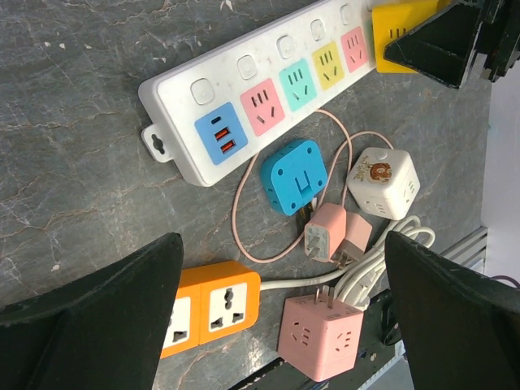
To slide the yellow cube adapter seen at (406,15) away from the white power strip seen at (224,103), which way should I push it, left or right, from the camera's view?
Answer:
Right
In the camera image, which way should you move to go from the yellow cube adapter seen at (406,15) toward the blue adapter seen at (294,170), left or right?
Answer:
Left
